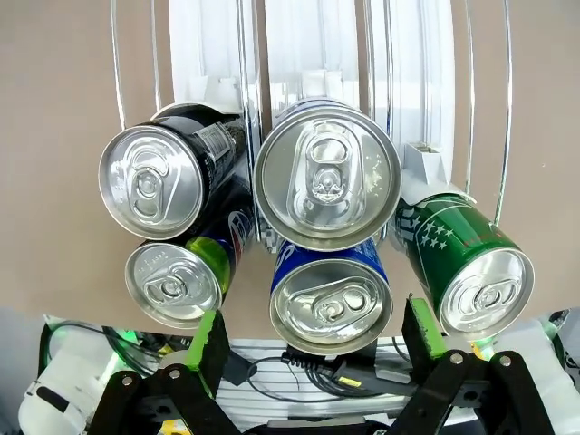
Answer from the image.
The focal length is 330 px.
The width across the second-row blue can near 331,303 works out to 4.9 centimeters.
Of the green can near 474,274 and the rack near 377,90, the more distant from the viewpoint is the rack.
